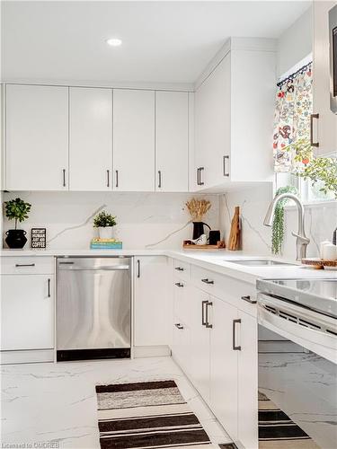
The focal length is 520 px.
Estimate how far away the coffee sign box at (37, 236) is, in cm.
480.9
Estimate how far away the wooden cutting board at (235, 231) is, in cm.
439.8
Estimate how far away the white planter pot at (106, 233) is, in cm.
478.1
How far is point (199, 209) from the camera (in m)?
5.023
